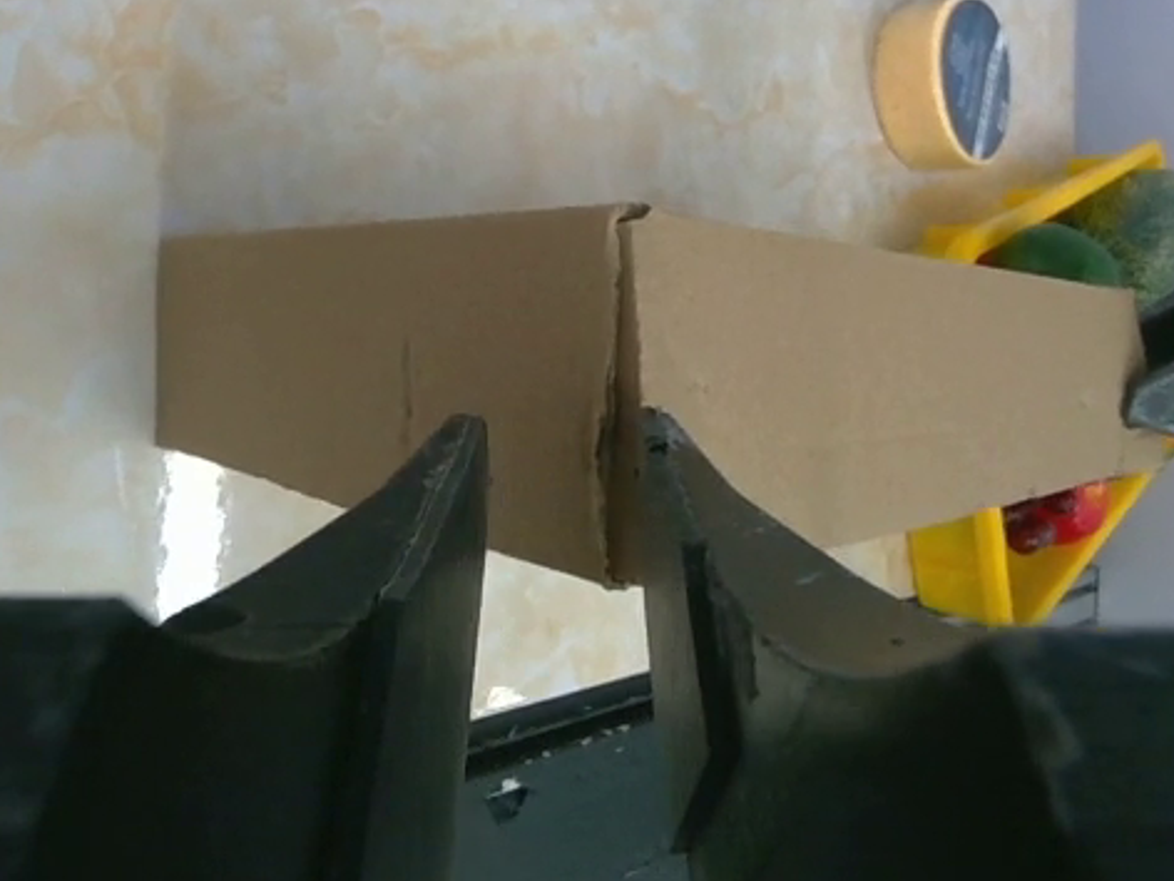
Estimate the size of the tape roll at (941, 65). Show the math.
Physical size ≈ 9.5 cm
Edges: (941, 1), (941, 167)
Size in pixels = 167 - 1 = 166 px
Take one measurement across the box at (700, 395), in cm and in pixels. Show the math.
Physical size ≈ 29.4 cm
Edges: (157, 395), (1120, 395)
Size in pixels = 1120 - 157 = 963 px
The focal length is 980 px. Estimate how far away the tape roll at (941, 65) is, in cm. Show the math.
Depth = focal length · physical size / size in pixels = 980 · 9.5 / 166 = 56.1 cm
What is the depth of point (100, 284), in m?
0.27
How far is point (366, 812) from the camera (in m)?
0.06
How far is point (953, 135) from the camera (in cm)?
55.3
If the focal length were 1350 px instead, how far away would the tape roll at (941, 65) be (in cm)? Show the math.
Depth = focal length · physical size / size in pixels = 1350 · 9.5 / 166 = 77.3 cm
